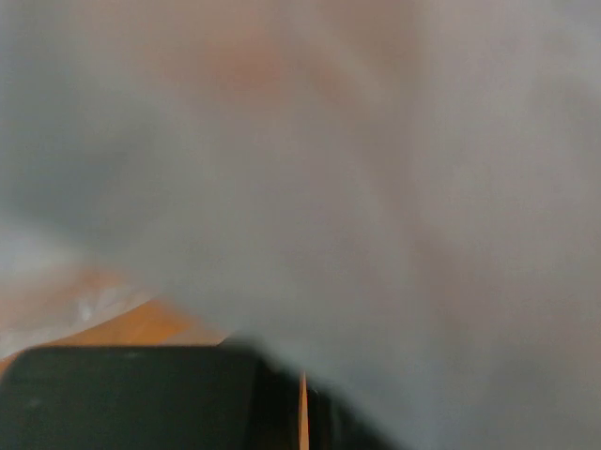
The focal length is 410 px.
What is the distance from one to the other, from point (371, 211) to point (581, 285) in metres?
0.07

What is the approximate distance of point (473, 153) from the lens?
140 millimetres

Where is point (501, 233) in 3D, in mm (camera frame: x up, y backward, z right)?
(-3, -132, 67)

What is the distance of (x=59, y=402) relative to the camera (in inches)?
1.25

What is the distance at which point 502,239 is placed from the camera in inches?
5.16

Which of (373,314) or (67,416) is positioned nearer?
(67,416)

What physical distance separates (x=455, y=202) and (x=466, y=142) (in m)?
0.02

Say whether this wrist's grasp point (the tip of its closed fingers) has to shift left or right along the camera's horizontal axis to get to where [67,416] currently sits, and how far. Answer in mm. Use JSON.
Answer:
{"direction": "left", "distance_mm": 19}

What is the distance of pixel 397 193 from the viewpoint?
0.14 metres

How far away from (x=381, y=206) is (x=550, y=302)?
2.40 inches

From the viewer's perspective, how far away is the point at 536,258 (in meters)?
0.13

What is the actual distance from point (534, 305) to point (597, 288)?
22 millimetres

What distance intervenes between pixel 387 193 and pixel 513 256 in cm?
4.5

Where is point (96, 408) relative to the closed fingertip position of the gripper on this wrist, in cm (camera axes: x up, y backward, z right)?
(0.6, 11.8, -1.7)

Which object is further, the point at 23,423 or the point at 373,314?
the point at 373,314

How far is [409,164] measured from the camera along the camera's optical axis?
0.458ft

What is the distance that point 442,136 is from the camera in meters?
0.14

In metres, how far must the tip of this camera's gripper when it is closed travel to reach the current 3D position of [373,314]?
0.03

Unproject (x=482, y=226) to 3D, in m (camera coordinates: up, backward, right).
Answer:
(0.000, -0.132, 0.060)

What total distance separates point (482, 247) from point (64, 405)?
0.13 meters

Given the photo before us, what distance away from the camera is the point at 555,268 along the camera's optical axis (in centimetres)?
12.8

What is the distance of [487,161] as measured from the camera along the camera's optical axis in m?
0.14

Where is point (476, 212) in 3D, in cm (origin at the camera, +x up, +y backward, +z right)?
(0.4, -13.4, 5.9)
